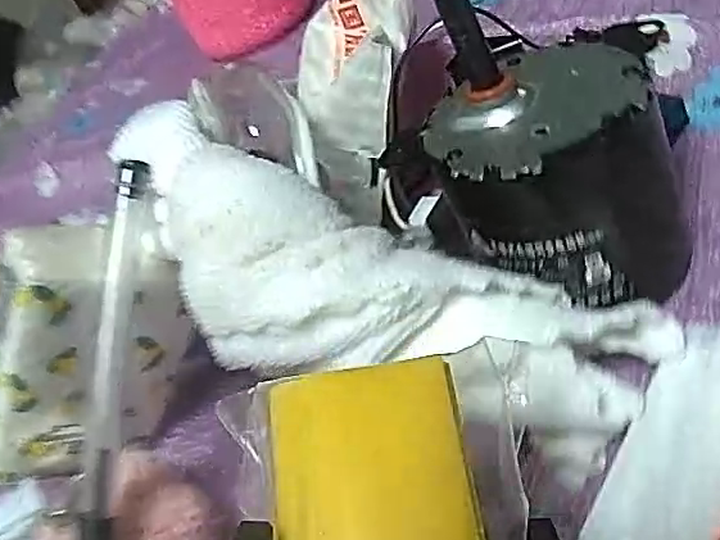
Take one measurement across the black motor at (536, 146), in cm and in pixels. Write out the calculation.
Actual span ≈ 6.1 cm
Edges: (423, 125), (675, 173)
Span in the image = √((675 - 423)² + (173 - 125)²) = 257 px
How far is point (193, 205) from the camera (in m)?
0.167
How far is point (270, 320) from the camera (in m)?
0.158
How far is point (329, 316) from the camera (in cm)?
15.9
